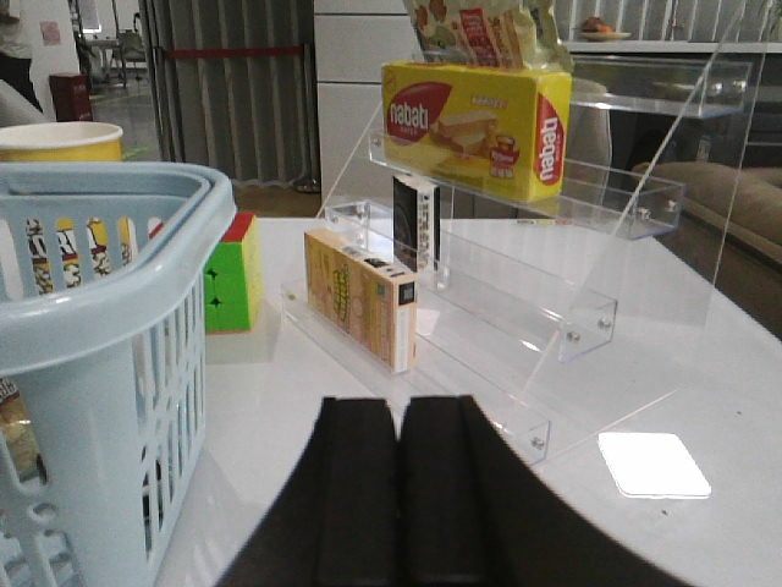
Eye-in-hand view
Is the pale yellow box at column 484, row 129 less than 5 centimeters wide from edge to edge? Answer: Nope
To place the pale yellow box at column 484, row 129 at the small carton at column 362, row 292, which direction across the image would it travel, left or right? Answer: left
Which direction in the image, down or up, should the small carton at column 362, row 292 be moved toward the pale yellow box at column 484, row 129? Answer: up
